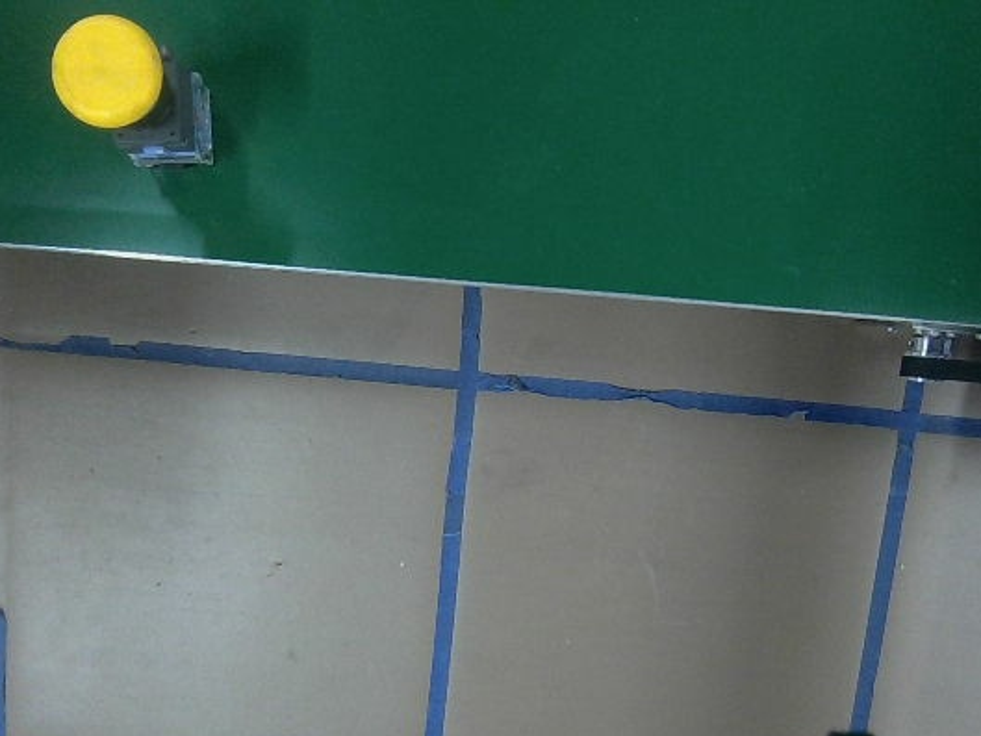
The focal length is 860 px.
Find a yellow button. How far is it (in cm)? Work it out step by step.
Pixel: (108, 69)
Edges: (52, 71), (162, 71)
Apparent size = 162 - 52 = 110 px
True size ≈ 3.9 cm
Distance = focal length · true size / apparent size = 860 · 3.9 / 110 = 30.5 cm
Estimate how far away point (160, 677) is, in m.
0.482
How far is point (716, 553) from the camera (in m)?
0.472
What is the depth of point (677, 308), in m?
0.455
